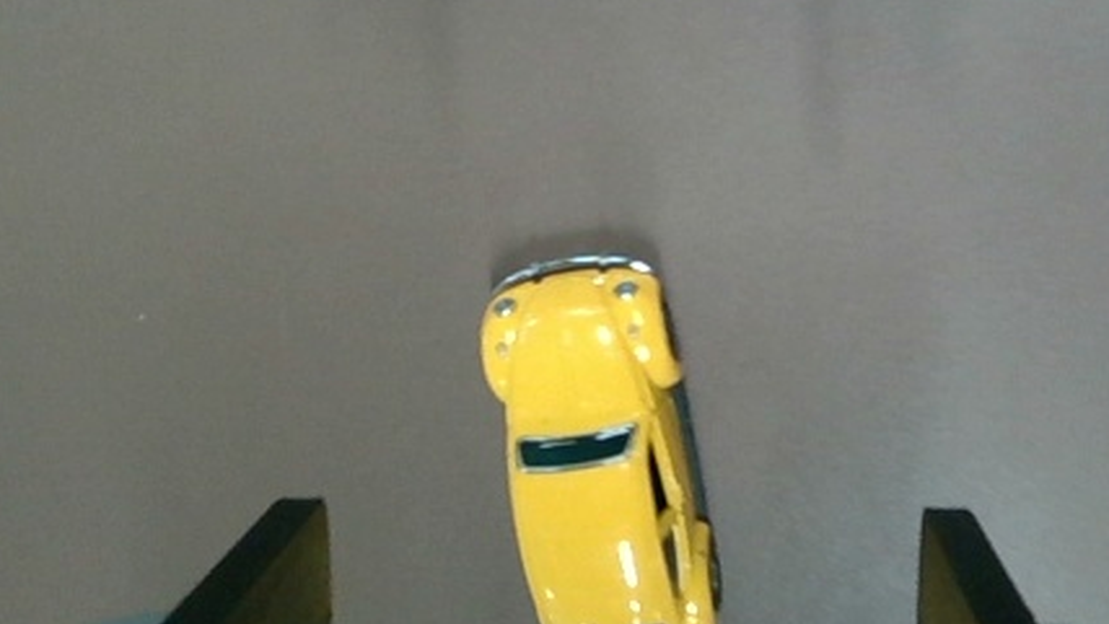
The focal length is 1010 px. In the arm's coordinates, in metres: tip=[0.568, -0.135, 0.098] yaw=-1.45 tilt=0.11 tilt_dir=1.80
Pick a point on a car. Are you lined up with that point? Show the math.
Car: pixel (602, 488)
Where the gripper would land: (694, 381)
Error right in the picture ≈ -0.020 m
Error up in the picture ≈ -0.019 m
Picture right, in the arm's axes = (cos(yaw), sin(yaw)) = (cos(-1.45), sin(-1.45)) = (0.121, -0.993)
Picture up, in the arm's axes = (-sin(yaw), cos(yaw)) = (0.993, 0.121)
Move = error right × picture right + error up × picture up = -0.020 × (0.121, -0.993) + (-0.019) × (0.993, 0.121) = (-0.021, 0.018) m
Target = tip + move = (0.568, -0.135) + (-0.021, 0.018) = (0.547, -0.117) m
Distance to move = √((-0.021)² + 0.018²) = 0.028 m
Lined up (within 0.02 m)? 0.028 ≥ 0.02, so no
